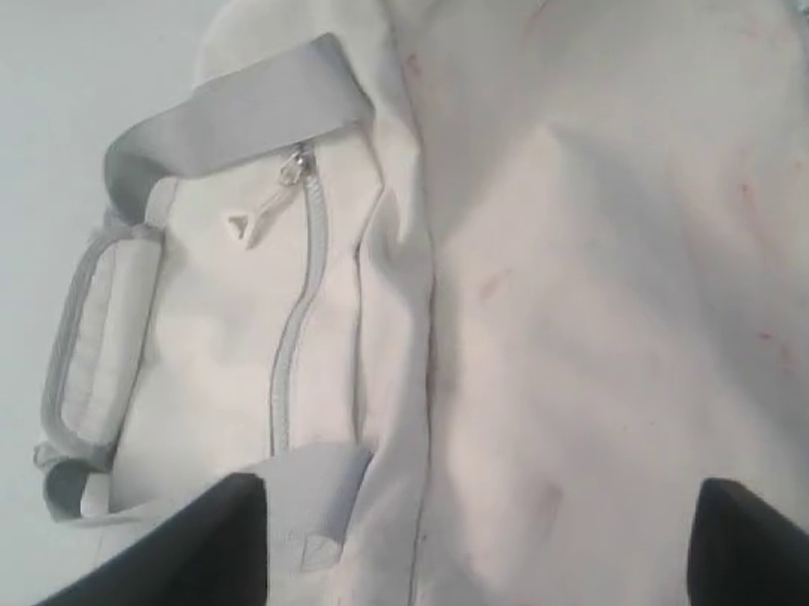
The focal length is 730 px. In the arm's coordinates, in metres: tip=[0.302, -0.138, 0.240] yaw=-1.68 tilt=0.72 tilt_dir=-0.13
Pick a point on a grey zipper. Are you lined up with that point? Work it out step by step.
Grey zipper: at (317, 220)
Spot straight below the gripper: (471, 566)
Gap right in the picture ≈ -0.072 m
Gap up in the picture ≈ 0.151 m
Picture right, in the arm's axes = (cos(yaw), sin(yaw)) = (cos(-1.68), sin(-1.68)) = (-0.109, -0.994)
Picture up, in the arm's axes = (-sin(yaw), cos(yaw)) = (0.994, -0.109)
Move = gap right × picture right + gap up × picture up = -0.072 × (-0.109, -0.994) + 0.151 × (0.994, -0.109) = (0.158, 0.055) m
Target = tip + move = (0.302, -0.138) + (0.158, 0.055) = (0.460, -0.083) m
Distance to move = √(0.158² + 0.055²) = 0.167 m
Lined up (within 0.02 m)? 0.167 ≥ 0.02, so no
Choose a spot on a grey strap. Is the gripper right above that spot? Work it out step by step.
Grey strap: at (300, 96)
Spot straight below the gripper: (471, 566)
Gap right in the picture ≈ -0.080 m
Gap up in the picture ≈ 0.203 m
Picture right, in the arm's axes = (cos(yaw), sin(yaw)) = (cos(-1.68), sin(-1.68)) = (-0.109, -0.994)
Picture up, in the arm's axes = (-sin(yaw), cos(yaw)) = (0.994, -0.109)
Move = gap right × picture right + gap up × picture up = -0.080 × (-0.109, -0.994) + 0.203 × (0.994, -0.109) = (0.211, 0.057) m
Target = tip + move = (0.302, -0.138) + (0.211, 0.057) = (0.513, -0.081) m
Distance to move = √(0.211² + 0.057²) = 0.219 m
Lined up (within 0.02 m)? 0.219 ≥ 0.02, so no
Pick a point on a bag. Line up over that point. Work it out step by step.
Bag: at (420, 205)
Spot straight below the gripper: (471, 566)
Gap right in the picture ≈ -0.024 m
Gap up in the picture ≈ 0.156 m
Picture right, in the arm's axes = (cos(yaw), sin(yaw)) = (cos(-1.68), sin(-1.68)) = (-0.109, -0.994)
Picture up, in the arm's axes = (-sin(yaw), cos(yaw)) = (0.994, -0.109)
Move = gap right × picture right + gap up × picture up = -0.024 × (-0.109, -0.994) + 0.156 × (0.994, -0.109) = (0.158, 0.007) m
Target = tip + move = (0.302, -0.138) + (0.158, 0.007) = (0.460, -0.131) m
Distance to move = √(0.158² + 0.007²) = 0.158 m
Lined up before moving (within 0.02 m)? 0.158 ≥ 0.02, so no
